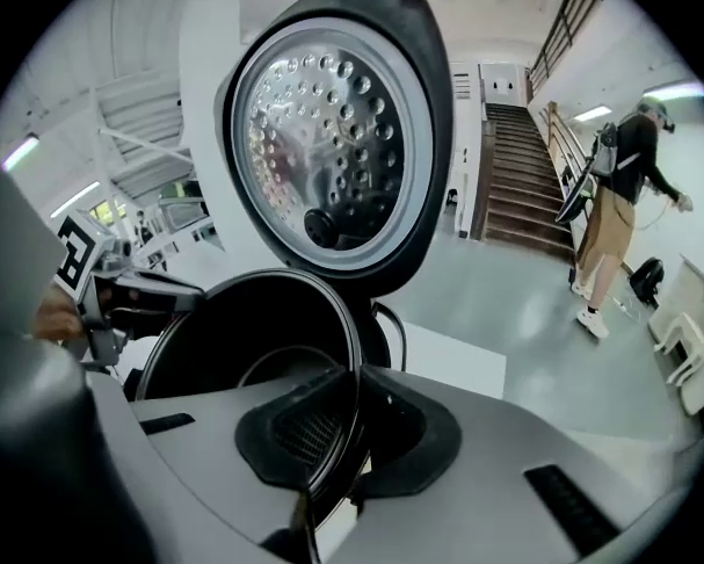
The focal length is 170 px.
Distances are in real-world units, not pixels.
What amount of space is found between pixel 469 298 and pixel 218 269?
200.6cm

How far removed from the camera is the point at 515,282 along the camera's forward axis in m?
1.230

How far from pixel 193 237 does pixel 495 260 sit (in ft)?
19.616

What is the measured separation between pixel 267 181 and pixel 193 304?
0.562 feet

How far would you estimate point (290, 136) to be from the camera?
12.5 cm

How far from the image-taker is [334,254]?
0.625 ft

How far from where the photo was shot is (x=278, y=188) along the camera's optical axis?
0.176m

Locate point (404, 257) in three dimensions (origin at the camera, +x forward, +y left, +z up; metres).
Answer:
(0.129, -0.040, 0.019)

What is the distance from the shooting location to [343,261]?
18.4 centimetres

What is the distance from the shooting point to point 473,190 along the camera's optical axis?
4.970 ft

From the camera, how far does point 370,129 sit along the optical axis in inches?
3.59

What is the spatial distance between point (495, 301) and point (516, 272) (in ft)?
1.715

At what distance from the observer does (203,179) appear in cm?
57.6

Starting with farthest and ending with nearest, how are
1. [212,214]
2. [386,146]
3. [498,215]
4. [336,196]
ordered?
[498,215] > [212,214] > [336,196] > [386,146]

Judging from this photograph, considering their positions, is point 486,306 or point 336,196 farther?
point 486,306

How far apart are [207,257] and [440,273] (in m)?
2.317

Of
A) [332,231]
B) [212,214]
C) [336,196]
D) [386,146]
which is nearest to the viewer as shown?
[386,146]

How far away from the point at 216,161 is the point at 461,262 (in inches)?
79.01

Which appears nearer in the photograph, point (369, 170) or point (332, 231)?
point (369, 170)

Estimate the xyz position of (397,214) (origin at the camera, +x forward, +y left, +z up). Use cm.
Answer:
(12.0, -3.3, 4.9)

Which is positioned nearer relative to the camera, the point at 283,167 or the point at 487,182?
the point at 283,167

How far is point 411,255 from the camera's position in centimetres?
12.4

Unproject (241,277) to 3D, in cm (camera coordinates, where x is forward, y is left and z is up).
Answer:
(17.5, 12.1, 0.4)
